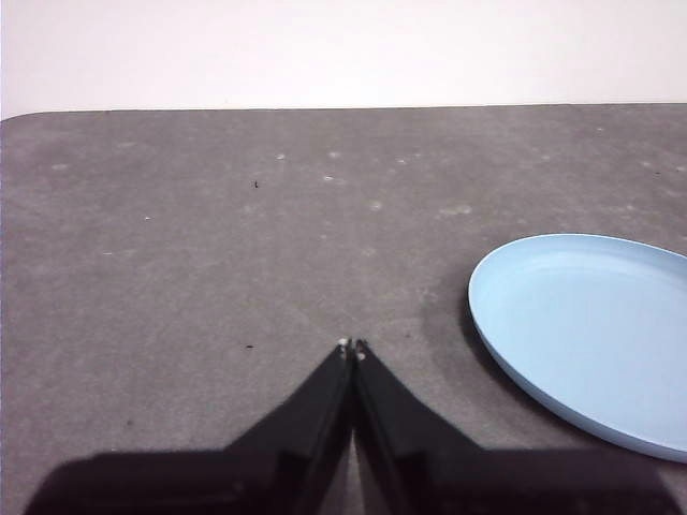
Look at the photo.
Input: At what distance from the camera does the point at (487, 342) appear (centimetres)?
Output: It's about 27.8 cm away.
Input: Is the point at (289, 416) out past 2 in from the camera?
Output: yes
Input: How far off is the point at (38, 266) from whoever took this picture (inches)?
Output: Its depth is about 14.3 in.
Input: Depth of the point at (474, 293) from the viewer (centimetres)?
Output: Depth: 32.0 cm.
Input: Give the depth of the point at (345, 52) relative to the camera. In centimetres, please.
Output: 69.7 cm.
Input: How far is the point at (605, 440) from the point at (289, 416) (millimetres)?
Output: About 209 mm apart.
